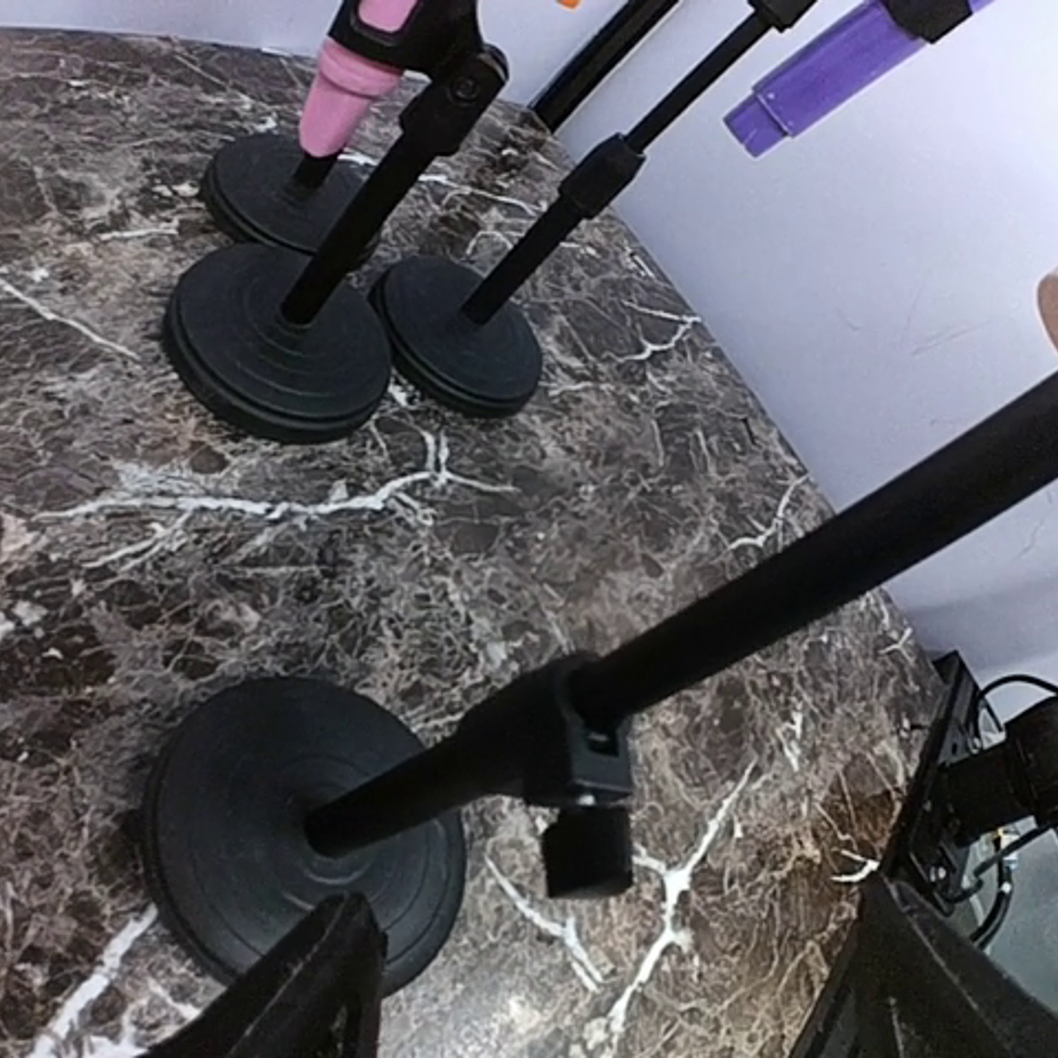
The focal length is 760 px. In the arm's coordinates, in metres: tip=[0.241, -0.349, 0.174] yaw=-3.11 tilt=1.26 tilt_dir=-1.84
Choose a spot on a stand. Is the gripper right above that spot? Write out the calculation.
Stand: pixel (466, 342)
Going straight down, the gripper lands at: (262, 985)
Gap right in the image ≈ 0.021 m
Gap up in the image ≈ 0.307 m
Image right, in the arm's axes = (cos(yaw), sin(yaw)) = (cos(-3.11), sin(-3.11)) = (-1.000, -0.032)
Image up, in the arm's axes = (-sin(yaw), cos(yaw)) = (0.032, -1.000)
Move = gap right × image right + gap up × image up = 0.021 × (-1.000, -0.032) + 0.307 × (0.032, -1.000) = (-0.011, -0.308) m
Target = tip + move = (0.241, -0.349) + (-0.011, -0.308) = (0.230, -0.657) m
Distance to move = √((-0.011)² + (-0.308)²) = 0.308 m
Lined up (within 0.02 m)? 0.308 ≥ 0.02, so no
